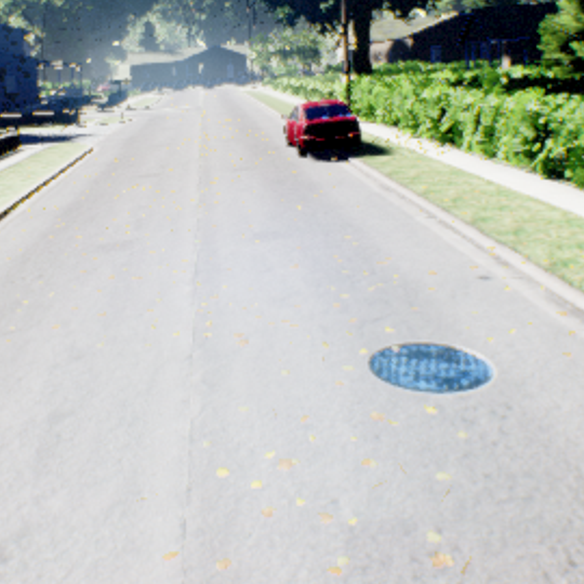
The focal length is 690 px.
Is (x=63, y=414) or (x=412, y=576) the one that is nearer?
(x=412, y=576)

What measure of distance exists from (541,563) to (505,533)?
29 cm

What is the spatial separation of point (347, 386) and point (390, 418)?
2.18 ft

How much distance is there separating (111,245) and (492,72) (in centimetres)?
2970

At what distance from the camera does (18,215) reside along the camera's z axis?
14.9 meters

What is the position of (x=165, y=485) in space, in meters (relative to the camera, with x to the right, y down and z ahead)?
(-0.95, 1.35, 5.33)

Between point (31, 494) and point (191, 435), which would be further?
point (191, 435)

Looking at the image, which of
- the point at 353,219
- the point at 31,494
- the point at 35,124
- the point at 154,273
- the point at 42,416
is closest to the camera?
the point at 31,494

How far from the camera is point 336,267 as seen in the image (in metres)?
10.3

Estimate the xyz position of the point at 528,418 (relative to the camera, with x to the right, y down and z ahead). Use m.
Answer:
(1.87, 0.94, 6.19)

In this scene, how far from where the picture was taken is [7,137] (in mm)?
26309

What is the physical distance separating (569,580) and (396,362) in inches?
116

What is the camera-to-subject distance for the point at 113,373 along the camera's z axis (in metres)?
7.11

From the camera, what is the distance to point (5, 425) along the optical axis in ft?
20.2

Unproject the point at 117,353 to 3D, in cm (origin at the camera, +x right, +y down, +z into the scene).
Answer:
(-190, 62, 756)

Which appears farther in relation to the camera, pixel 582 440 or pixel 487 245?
pixel 487 245

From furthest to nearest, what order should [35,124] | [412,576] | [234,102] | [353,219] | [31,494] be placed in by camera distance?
1. [234,102]
2. [35,124]
3. [353,219]
4. [31,494]
5. [412,576]

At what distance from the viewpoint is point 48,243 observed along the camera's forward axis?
12.3 m

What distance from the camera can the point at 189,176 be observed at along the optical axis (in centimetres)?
1897

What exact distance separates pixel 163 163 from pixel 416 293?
14513 mm

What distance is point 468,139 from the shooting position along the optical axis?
19.6 metres

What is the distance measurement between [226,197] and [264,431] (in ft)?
33.8

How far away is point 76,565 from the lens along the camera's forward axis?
4.55 meters
